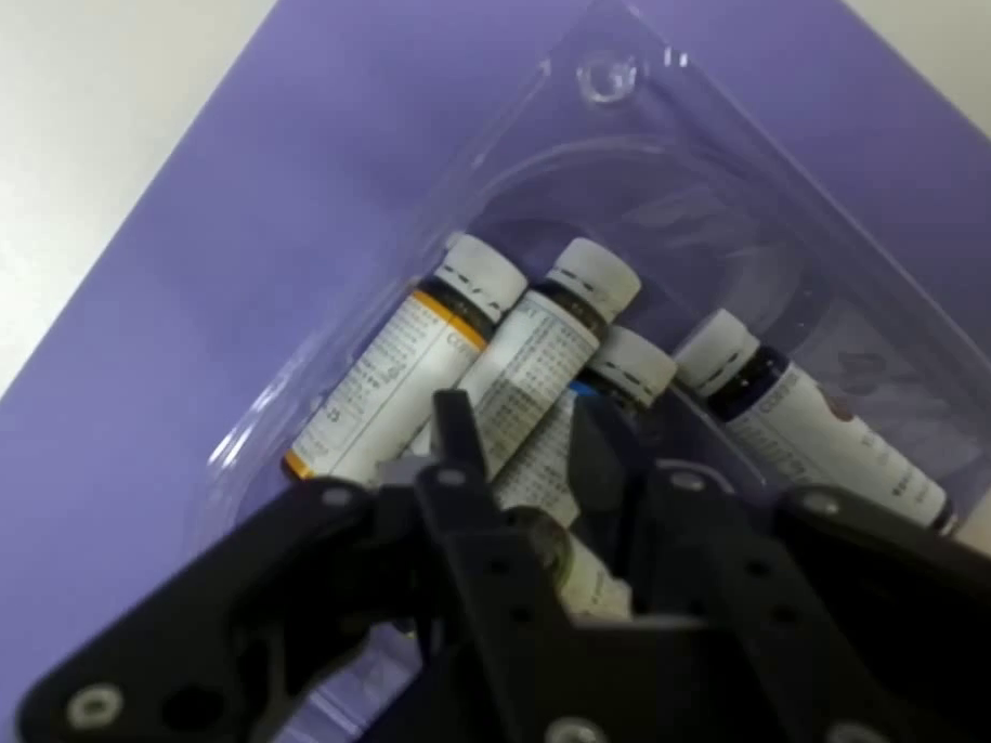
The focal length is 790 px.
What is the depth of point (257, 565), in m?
0.103
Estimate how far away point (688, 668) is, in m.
0.089
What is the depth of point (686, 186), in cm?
22.5
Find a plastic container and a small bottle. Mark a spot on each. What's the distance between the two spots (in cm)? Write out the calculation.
Plastic container: at (626, 161), depth: about 22.2 cm
Small bottle: at (771, 405), depth: about 20.9 cm
Offset across the image: about 7.5 cm
Depth offset = 22.2 - 20.9 = 1.3 cm
Straight-line distance = sqrt(offset across the image^2 + depth offset^2) = sqrt(7.5^2 + 1.3^2) = 7.6 cm
